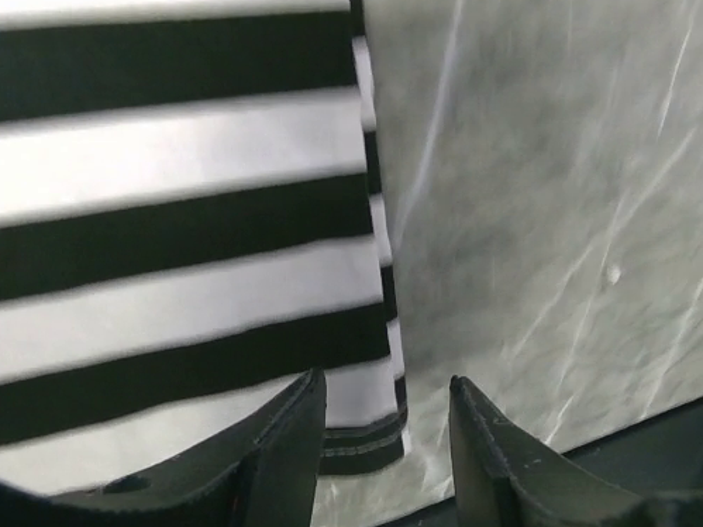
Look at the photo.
- How far is the fabric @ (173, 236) beyond where the jaws currently end, along the gripper axis?
- about 0.02 m
- The fabric on the left side of the tool? Write 1 for yes and 0 for no.
- 1
